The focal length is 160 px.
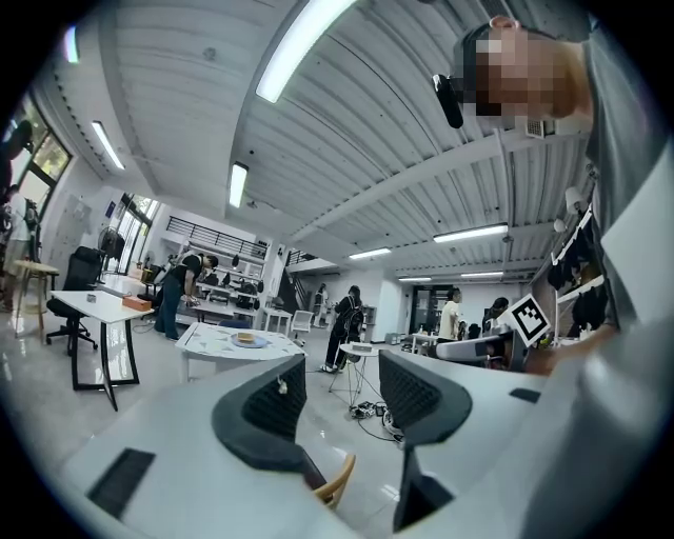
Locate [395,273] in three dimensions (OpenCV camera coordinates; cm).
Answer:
(202.1, -1.4, 558.4)

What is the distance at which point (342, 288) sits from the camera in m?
5.780

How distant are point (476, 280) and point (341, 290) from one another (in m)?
4.923

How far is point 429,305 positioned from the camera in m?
5.188

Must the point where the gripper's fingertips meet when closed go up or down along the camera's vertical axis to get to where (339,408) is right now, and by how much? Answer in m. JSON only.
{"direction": "down", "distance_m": 1.441}

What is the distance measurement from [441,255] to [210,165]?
5.370 m

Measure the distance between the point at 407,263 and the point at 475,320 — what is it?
3261 millimetres

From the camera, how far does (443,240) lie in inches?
94.58

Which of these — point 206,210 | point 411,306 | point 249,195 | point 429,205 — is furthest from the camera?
point 411,306

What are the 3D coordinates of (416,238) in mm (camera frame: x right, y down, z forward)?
(1732, -795, 3341)

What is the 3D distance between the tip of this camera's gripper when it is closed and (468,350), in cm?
19.4

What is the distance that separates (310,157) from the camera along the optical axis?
1782mm

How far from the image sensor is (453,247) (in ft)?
11.104

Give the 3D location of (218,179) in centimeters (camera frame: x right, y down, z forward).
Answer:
(-204.3, -159.3, 207.0)

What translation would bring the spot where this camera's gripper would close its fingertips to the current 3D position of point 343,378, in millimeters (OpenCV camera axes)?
(58, 1610, 2143)

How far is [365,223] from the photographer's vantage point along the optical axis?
125.26 inches

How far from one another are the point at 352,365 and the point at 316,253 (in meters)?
3.303

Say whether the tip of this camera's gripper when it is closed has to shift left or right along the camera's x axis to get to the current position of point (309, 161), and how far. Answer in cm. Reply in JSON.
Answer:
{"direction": "left", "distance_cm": 41.7}

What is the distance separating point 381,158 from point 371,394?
3.048 meters

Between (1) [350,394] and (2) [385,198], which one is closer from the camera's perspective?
(1) [350,394]

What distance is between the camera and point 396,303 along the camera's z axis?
556.0cm

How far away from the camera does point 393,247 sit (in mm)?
4023

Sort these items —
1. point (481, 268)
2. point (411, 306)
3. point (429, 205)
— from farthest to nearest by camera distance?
point (411, 306) > point (481, 268) > point (429, 205)

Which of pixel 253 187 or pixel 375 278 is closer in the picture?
pixel 253 187

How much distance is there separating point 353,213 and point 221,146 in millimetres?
2349

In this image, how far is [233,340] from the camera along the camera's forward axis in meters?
0.863
